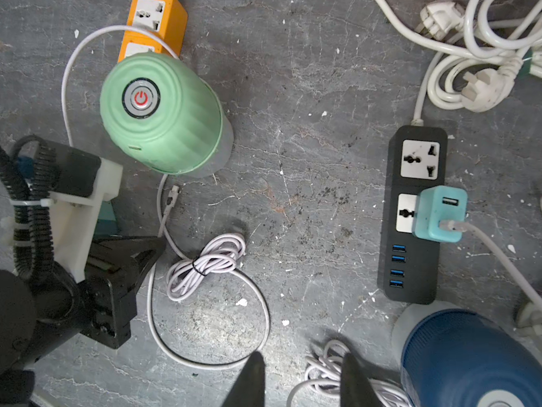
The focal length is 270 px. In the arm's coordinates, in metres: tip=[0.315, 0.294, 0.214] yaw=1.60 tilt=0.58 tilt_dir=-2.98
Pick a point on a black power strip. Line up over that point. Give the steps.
Black power strip: pixel (407, 276)
Spot straight below the gripper: (323, 281)
Offset right in the picture ≈ 0.080 m
Offset up in the picture ≈ 0.010 m
Picture right, in the arm's axes = (cos(yaw), sin(yaw)) = (cos(1.60), sin(1.60)) = (-0.029, 1.000)
Picture up, in the arm's axes = (-sin(yaw), cos(yaw)) = (-1.000, -0.029)
Move = offset right × picture right + offset up × picture up = 0.080 × (-0.029, 1.000) + 0.010 × (-1.000, -0.029) = (-0.012, 0.080) m
Goal = tip + move = (0.315, 0.294) + (-0.012, 0.080) = (0.303, 0.374) m
Distance to move = √((-0.012)² + 0.080²) = 0.081 m
Lined up to begin with (within 0.02 m)? 0.081 ≥ 0.02, so no
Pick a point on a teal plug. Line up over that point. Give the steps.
Teal plug: pixel (442, 201)
Spot straight below the gripper: (323, 281)
Offset right in the picture ≈ 0.097 m
Offset up in the picture ≈ 0.070 m
Picture right, in the arm's axes = (cos(yaw), sin(yaw)) = (cos(1.60), sin(1.60)) = (-0.029, 1.000)
Picture up, in the arm's axes = (-sin(yaw), cos(yaw)) = (-1.000, -0.029)
Move = offset right × picture right + offset up × picture up = 0.097 × (-0.029, 1.000) + 0.070 × (-1.000, -0.029) = (-0.073, 0.095) m
Goal = tip + move = (0.315, 0.294) + (-0.073, 0.095) = (0.242, 0.389) m
Distance to move = √((-0.073)² + 0.095²) = 0.120 m
Lined up to begin with (within 0.02 m)? 0.120 ≥ 0.02, so no
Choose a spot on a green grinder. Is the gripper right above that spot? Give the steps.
Green grinder: pixel (166, 122)
Spot straight below the gripper: (323, 281)
Offset right in the picture ≈ -0.112 m
Offset up in the picture ≈ 0.120 m
Picture right, in the arm's axes = (cos(yaw), sin(yaw)) = (cos(1.60), sin(1.60)) = (-0.029, 1.000)
Picture up, in the arm's axes = (-sin(yaw), cos(yaw)) = (-1.000, -0.029)
Move = offset right × picture right + offset up × picture up = -0.112 × (-0.029, 1.000) + 0.120 × (-1.000, -0.029) = (-0.117, -0.115) m
Goal = tip + move = (0.315, 0.294) + (-0.117, -0.115) = (0.198, 0.179) m
Distance to move = √((-0.117)² + (-0.115)²) = 0.164 m
Lined up (within 0.02 m)? 0.164 ≥ 0.02, so no
